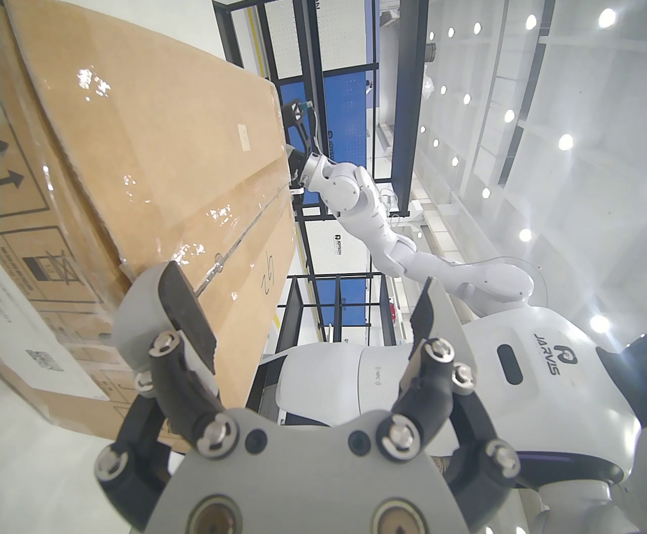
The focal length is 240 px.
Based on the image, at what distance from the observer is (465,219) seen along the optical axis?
16.096 ft

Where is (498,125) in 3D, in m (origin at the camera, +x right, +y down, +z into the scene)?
(3.479, -2.682, 4.215)

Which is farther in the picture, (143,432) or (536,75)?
(536,75)

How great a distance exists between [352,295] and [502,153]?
386.9 centimetres

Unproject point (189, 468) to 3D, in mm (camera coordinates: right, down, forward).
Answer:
(-27, 44, 52)

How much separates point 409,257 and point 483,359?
300 mm

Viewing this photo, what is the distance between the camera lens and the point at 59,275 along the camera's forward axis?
8.7 cm

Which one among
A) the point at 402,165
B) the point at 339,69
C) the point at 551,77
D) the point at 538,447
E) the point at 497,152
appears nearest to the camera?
the point at 538,447

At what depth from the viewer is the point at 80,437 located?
201 mm

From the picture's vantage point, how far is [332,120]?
2.634 m

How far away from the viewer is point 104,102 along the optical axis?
0.078 m

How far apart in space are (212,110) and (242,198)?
0.063 metres

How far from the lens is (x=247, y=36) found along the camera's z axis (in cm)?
205.0

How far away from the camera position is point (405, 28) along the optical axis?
0.727 meters

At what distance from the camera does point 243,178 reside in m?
0.198

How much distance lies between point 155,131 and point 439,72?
7.209 metres

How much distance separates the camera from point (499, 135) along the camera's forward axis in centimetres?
422.2

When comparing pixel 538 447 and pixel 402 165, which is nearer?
pixel 538 447

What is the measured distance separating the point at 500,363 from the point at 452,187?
6.208 metres

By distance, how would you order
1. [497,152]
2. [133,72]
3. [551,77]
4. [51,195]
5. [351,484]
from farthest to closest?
[497,152] → [551,77] → [133,72] → [51,195] → [351,484]

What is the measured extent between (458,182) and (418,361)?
648.4 centimetres

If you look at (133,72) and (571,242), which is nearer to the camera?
(133,72)

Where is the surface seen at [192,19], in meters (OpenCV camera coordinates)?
(-0.199, -0.428, 0.376)
